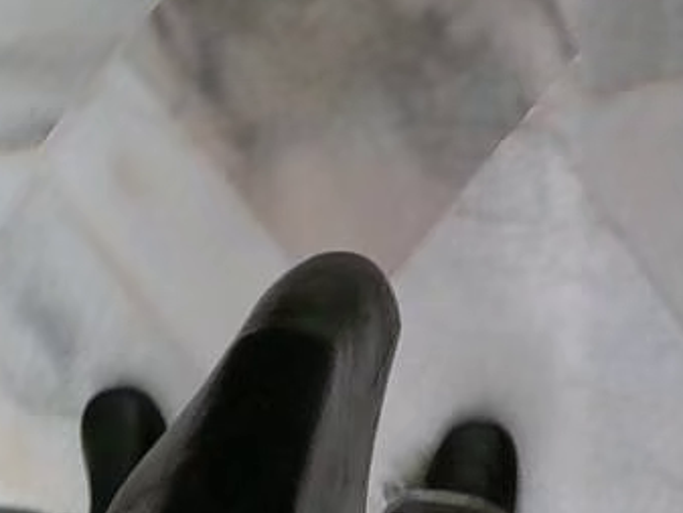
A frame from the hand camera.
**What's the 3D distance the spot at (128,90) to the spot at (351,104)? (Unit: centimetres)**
Roughly 19.4 centimetres.

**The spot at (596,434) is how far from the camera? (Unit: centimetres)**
Roughly 61.4 centimetres.

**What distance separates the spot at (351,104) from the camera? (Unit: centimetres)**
Roughly 67.8 centimetres.

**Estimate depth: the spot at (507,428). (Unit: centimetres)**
Roughly 63.1 centimetres.

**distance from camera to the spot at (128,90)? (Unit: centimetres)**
Roughly 72.4 centimetres.

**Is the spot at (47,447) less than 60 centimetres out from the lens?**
Nope.

